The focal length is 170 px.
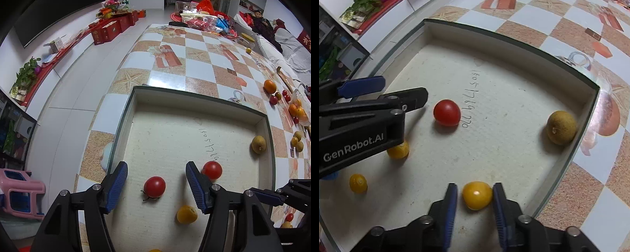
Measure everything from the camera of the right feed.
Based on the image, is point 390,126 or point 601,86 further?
point 601,86

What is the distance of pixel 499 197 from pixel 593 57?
0.643 feet

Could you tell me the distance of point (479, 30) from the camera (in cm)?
14.7

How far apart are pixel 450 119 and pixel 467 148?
29 mm

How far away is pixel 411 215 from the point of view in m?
0.128

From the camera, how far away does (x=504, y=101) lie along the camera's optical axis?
14.8cm

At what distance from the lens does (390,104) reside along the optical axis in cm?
9.2

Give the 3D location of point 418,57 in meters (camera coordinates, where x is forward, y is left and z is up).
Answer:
(0.193, 0.071, 0.091)

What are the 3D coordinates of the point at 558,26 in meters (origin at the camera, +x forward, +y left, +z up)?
(0.179, -0.116, 0.145)

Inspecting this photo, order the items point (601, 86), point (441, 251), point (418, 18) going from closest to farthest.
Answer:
point (441, 251), point (601, 86), point (418, 18)

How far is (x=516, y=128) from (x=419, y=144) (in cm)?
9.0

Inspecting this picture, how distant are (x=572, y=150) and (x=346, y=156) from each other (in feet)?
0.438

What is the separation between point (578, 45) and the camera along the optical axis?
0.534ft

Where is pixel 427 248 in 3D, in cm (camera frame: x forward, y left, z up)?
(5.7, 2.2, -5.5)

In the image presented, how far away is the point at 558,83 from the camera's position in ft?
0.449

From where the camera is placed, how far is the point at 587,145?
0.123 m

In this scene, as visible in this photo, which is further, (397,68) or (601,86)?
(397,68)

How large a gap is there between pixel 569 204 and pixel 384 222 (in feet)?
0.588

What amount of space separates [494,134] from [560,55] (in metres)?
0.125

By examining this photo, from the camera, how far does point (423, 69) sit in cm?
18.2

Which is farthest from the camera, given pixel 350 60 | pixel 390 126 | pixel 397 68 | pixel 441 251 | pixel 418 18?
pixel 418 18

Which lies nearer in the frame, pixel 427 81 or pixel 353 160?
pixel 353 160

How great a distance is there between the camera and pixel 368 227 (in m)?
0.130
